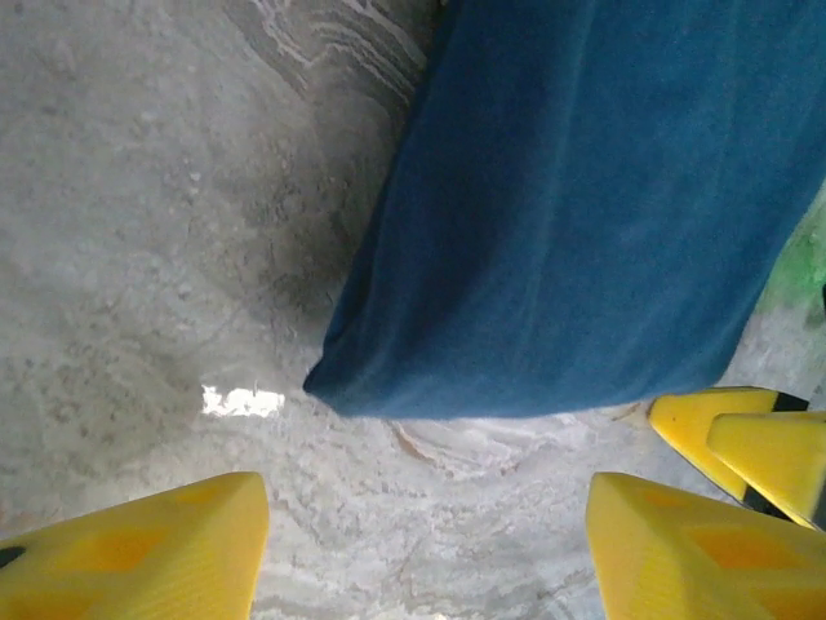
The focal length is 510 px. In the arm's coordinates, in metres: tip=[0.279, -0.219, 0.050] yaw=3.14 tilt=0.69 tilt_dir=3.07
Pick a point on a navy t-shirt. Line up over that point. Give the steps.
Navy t-shirt: pixel (594, 220)
Spot straight below the gripper: (326, 403)
Offset right in the image ≈ 0.071 m
Offset up in the image ≈ 0.033 m
Image right, in the arm's axes = (cos(yaw), sin(yaw)) = (cos(3.14), sin(3.14)) = (-1.000, 0.002)
Image up, in the arm's axes = (-sin(yaw), cos(yaw)) = (-0.002, -1.000)
Move = offset right × image right + offset up × image up = 0.071 × (-1.000, 0.002) + 0.033 × (-0.002, -1.000) = (-0.071, -0.033) m
New position = tip + move = (0.279, -0.219) + (-0.071, -0.033) = (0.208, -0.252) m
Length of the move = √((-0.071)² + (-0.033)²) = 0.078 m
Lined up already (within 0.02 m)? 0.078 ≥ 0.02, so no
